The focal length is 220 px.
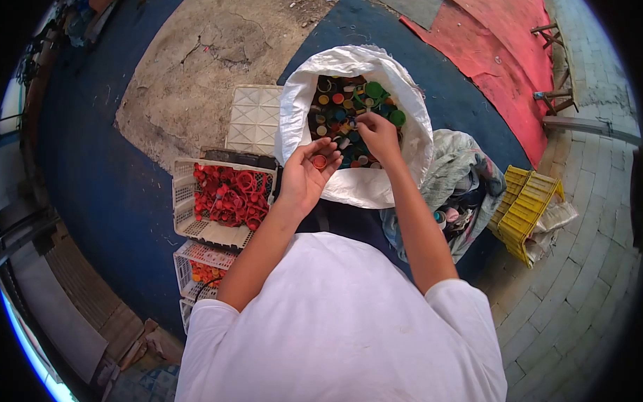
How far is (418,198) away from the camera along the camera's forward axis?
381mm

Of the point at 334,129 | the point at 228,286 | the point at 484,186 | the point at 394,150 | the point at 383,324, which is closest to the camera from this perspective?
the point at 383,324

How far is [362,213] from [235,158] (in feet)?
2.01

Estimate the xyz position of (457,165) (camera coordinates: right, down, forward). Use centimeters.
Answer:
(45.0, -11.5, 60.4)

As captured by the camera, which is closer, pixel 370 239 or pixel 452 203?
pixel 370 239

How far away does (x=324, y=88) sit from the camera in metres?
0.61

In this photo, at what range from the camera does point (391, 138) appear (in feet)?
1.37

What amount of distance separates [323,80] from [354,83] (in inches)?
3.87

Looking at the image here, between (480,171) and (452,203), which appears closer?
(480,171)

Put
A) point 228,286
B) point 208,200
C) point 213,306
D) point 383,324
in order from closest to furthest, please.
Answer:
point 383,324 < point 213,306 < point 228,286 < point 208,200

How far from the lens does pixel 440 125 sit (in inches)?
49.32

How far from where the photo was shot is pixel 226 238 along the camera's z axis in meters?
0.90

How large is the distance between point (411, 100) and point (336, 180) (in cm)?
24.9

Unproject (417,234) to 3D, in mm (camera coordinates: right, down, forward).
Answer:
(175, 61, 361)

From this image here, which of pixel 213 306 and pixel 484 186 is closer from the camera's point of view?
pixel 213 306

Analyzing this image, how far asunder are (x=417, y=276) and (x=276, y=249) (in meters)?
0.27

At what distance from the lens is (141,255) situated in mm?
1648

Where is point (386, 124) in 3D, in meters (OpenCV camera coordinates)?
(0.138, -0.162, 0.423)

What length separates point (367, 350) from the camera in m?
0.18

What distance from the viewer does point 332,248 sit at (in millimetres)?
382

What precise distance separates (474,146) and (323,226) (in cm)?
75.2

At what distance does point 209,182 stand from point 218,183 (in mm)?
56

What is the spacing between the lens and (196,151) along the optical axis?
1297 mm
